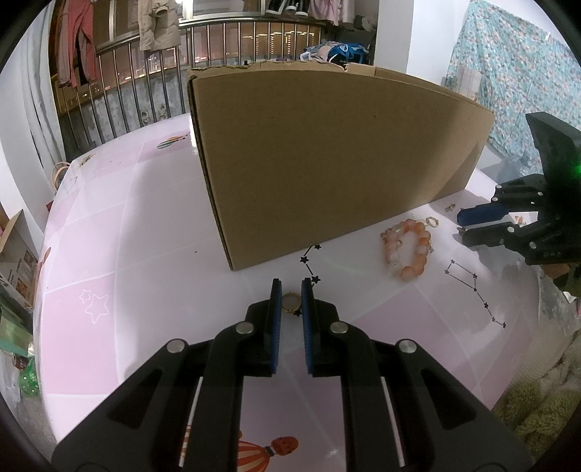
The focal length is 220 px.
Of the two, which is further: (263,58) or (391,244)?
(263,58)

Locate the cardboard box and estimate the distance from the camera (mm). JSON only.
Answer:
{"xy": [327, 163], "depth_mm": 107}

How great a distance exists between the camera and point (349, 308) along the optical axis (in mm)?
123

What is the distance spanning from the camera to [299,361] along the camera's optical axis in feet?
0.331

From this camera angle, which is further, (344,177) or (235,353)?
(344,177)

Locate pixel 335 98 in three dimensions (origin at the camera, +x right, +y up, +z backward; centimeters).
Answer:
(1.9, 5.7, -8.2)

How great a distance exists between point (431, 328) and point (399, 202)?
10.2cm

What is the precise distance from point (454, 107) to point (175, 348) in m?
0.211

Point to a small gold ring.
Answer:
(291,302)

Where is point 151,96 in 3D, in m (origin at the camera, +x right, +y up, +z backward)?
(-1.322, 1.267, -1.499)

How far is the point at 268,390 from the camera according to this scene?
8.9 centimetres

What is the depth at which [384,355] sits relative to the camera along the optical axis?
2.61 inches

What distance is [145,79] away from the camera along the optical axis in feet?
4.436

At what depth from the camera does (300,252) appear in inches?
5.97

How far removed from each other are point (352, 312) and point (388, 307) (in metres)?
0.024

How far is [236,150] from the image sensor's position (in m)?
0.084

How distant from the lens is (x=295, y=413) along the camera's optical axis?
8.1 centimetres

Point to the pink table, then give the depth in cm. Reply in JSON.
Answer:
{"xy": [145, 236], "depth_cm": 15.9}

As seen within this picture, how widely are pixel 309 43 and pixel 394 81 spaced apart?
2.606m
